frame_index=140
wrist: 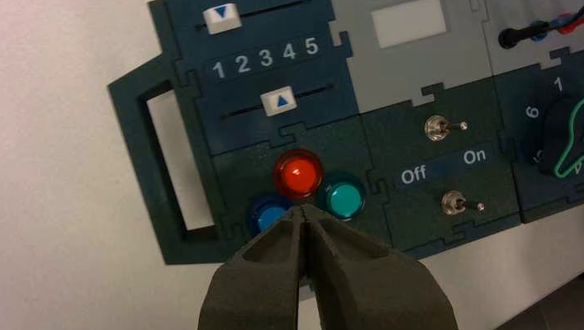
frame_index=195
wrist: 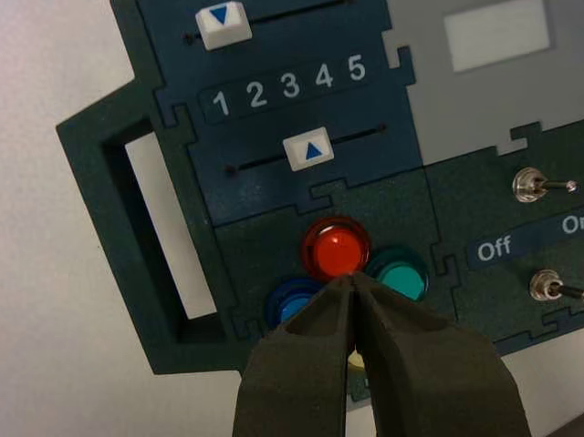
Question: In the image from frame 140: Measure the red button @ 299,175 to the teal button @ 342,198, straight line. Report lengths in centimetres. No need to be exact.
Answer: About 3 centimeters.

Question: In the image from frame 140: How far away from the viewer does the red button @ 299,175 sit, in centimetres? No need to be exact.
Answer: About 22 centimeters.

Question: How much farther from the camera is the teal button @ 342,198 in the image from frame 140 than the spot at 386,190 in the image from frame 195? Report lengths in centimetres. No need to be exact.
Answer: 5 centimeters.

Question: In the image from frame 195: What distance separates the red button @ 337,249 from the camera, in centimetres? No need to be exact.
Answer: About 17 centimeters.

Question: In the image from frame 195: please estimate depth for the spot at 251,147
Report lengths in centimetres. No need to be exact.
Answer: About 17 centimeters.

